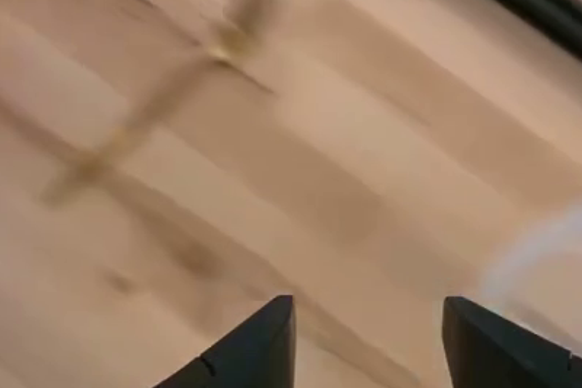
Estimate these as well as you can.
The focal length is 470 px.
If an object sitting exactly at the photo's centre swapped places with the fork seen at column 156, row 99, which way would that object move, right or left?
left
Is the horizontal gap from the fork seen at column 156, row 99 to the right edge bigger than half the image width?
yes
